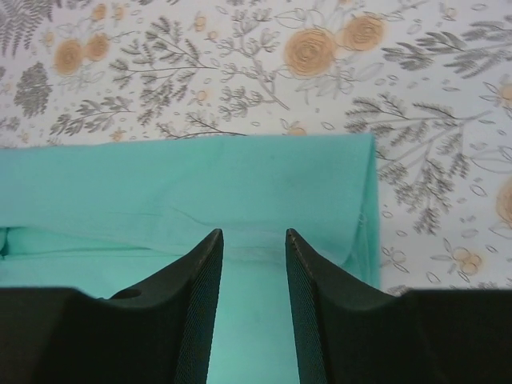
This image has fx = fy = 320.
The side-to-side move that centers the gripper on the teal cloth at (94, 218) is 155 mm to the left.
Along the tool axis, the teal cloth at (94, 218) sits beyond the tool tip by 95 mm.
